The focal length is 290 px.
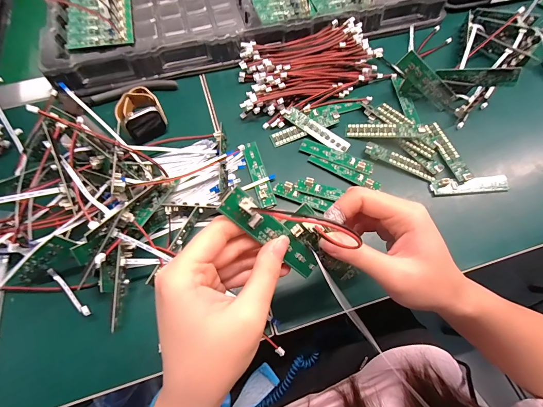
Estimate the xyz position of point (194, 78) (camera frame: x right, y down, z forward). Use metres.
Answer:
(-0.102, -0.166, 0.383)

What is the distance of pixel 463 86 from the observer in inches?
13.59

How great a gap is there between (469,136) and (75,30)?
1.729 ft

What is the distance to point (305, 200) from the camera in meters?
0.309

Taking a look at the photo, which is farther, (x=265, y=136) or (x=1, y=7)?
(x=1, y=7)

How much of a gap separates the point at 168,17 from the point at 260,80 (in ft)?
0.653

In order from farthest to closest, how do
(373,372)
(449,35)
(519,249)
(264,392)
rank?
(449,35), (373,372), (519,249), (264,392)

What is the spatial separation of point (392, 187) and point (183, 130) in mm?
252

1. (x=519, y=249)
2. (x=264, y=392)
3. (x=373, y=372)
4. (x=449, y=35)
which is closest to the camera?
(x=264, y=392)

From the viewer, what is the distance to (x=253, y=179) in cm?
31.9

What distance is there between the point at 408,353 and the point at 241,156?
30.4cm

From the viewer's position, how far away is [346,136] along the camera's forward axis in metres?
0.341

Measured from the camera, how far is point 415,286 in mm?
177

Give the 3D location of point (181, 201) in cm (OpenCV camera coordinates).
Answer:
(-9.7, -0.2, 31.1)

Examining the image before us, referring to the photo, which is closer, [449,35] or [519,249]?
[519,249]

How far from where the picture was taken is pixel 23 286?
276 millimetres

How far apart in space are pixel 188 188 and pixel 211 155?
0.156 ft

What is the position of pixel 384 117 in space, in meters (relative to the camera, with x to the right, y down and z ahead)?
(0.135, -0.102, 0.344)

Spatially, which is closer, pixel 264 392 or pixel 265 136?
pixel 264 392

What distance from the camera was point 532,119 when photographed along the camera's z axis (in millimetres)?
356

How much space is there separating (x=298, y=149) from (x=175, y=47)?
7.95 inches

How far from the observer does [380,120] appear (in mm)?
343

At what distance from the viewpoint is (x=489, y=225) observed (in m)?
0.305
